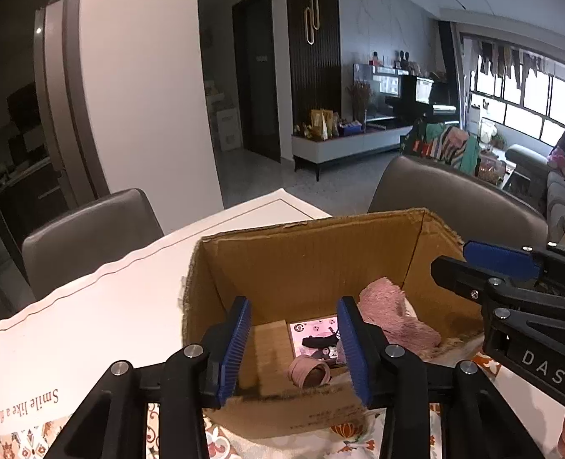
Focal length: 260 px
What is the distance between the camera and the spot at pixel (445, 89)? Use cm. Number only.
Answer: 329.3
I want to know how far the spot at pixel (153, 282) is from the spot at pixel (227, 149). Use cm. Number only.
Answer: 330.9
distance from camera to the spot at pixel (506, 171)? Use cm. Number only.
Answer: 160.9
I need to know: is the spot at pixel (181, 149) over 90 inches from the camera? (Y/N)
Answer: N
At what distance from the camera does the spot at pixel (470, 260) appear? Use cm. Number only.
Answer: 13.8
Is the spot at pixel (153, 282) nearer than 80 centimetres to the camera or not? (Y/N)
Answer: Y
